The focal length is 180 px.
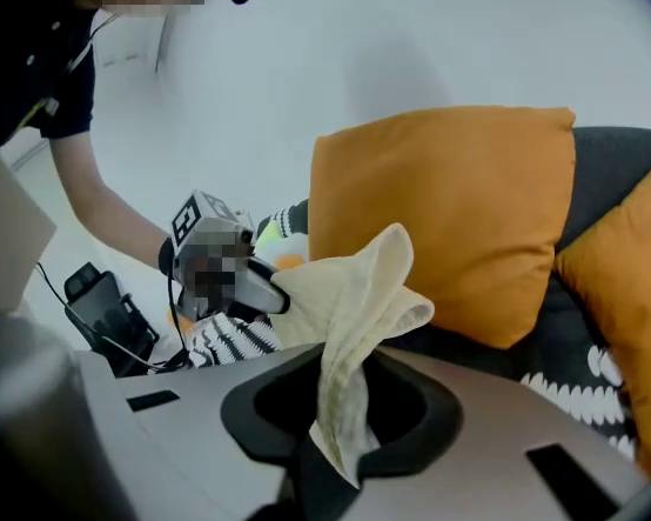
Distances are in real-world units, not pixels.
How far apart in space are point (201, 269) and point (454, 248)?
1.016 feet

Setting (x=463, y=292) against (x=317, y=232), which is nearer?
(x=463, y=292)

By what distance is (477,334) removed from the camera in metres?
0.200

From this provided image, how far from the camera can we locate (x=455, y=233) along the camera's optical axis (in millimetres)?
192

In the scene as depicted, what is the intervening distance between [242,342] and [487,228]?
598 mm

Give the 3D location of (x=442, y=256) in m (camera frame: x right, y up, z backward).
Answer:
(0.159, 0.003, -0.211)

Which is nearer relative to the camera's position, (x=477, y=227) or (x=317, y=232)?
(x=477, y=227)

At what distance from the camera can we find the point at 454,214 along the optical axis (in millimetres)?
189

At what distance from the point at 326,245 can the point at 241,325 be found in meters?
0.387

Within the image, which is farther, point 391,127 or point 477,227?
point 391,127

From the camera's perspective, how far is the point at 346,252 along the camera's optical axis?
0.343m

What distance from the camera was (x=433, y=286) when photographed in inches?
9.08

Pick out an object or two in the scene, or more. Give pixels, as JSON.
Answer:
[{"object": "fabric", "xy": [353, 307]}]

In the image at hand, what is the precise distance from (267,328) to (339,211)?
367 mm

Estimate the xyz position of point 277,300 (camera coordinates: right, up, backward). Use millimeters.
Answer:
(-50, -42, -183)

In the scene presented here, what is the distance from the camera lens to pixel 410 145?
0.219m

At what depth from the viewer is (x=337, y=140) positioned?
0.331 m

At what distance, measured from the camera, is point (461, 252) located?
0.191m
